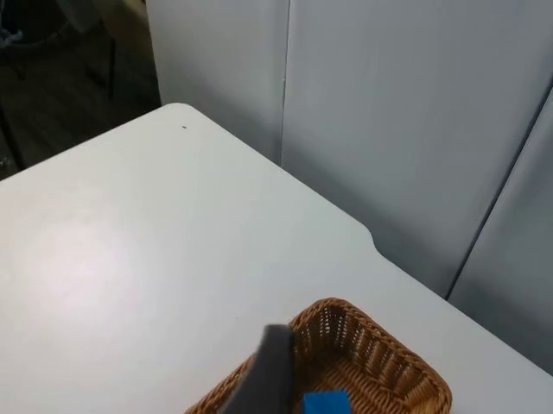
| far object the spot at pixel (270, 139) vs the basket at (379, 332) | the spot at pixel (270, 139) |
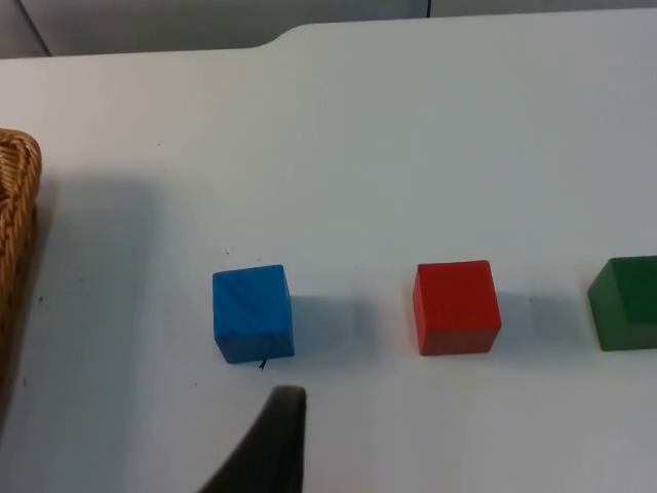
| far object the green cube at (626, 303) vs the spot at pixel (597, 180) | the spot at pixel (597, 180) |
